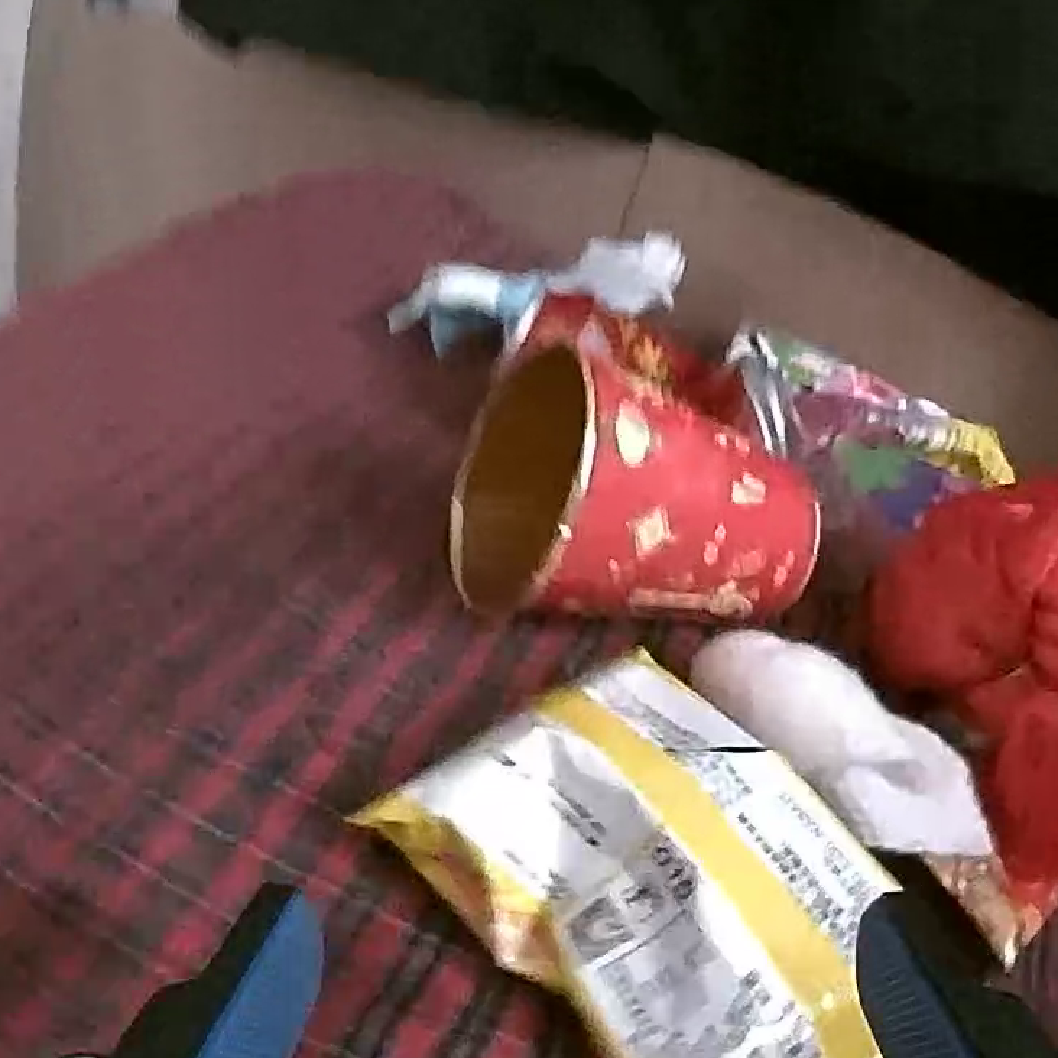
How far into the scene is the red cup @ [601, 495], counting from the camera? approximately 7.6 inches
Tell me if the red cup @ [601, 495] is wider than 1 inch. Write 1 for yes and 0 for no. 1
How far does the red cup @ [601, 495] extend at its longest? approximately 3.8 inches
